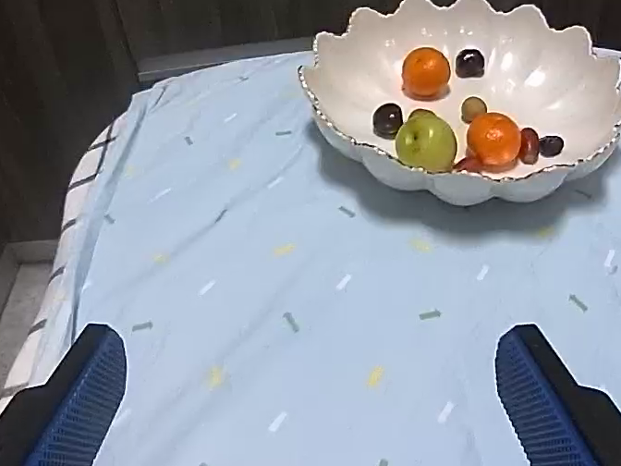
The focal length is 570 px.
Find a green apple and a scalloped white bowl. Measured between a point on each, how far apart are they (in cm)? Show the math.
Green apple: pixel (421, 142), depth: about 42.0 cm
Scalloped white bowl: pixel (545, 76), depth: about 51.5 cm
Gap in the image plane: about 16.4 cm
Depth gap = 51.5 - 42.0 = 9.5 cm
Distance = sqrt(gap in the image plane^2 + depth gap^2) = sqrt(16.4^2 + 9.5^2) = 19.0 cm
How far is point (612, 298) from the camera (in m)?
0.341
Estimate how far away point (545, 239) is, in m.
0.391
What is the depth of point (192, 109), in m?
0.564
